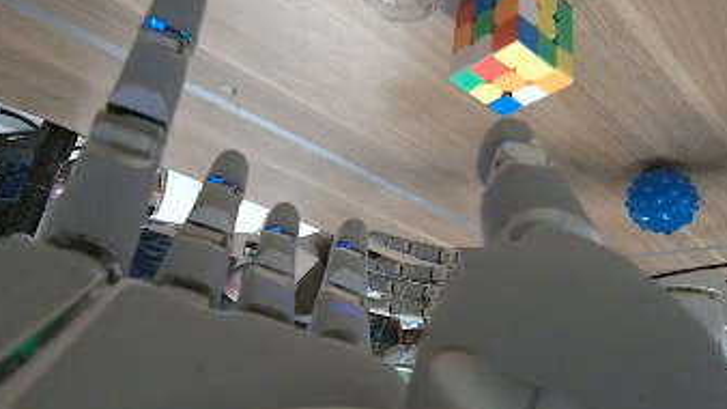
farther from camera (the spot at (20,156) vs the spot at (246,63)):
the spot at (20,156)
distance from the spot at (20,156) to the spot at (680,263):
98.6 cm
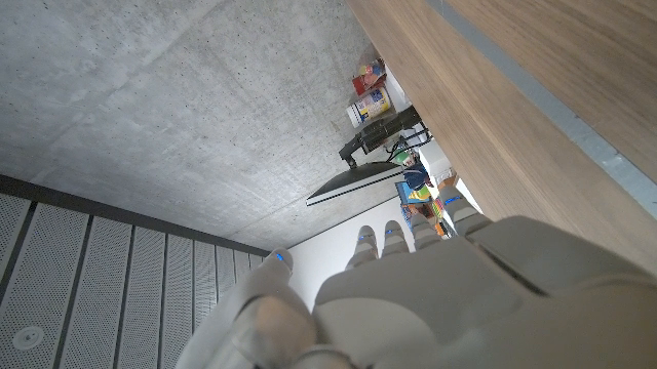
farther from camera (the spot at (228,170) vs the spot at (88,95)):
the spot at (228,170)
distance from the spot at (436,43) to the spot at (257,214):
171.9 cm
